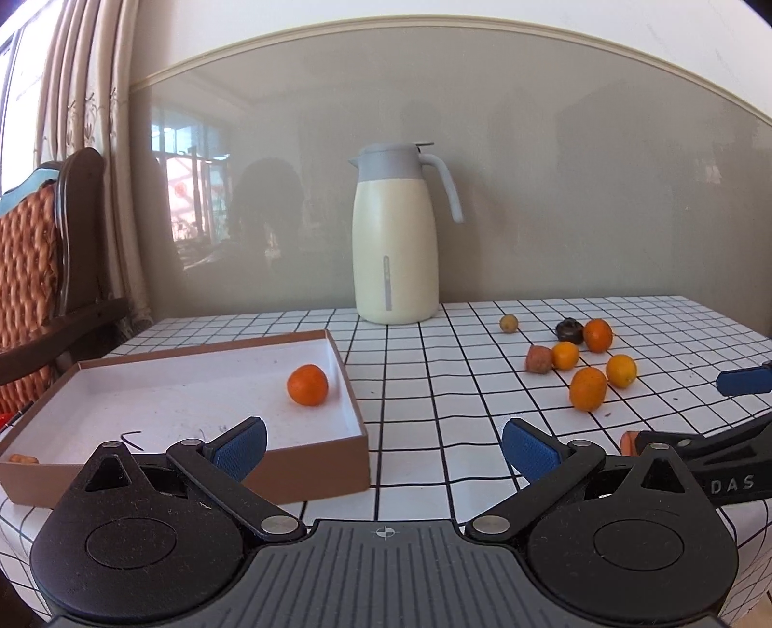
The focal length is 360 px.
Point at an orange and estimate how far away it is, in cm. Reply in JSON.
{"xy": [307, 384], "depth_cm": 32.6}
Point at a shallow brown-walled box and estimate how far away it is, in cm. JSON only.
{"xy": [154, 400], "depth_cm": 34.5}
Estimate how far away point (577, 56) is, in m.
0.503
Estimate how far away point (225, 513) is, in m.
0.064
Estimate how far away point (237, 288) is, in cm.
69.4
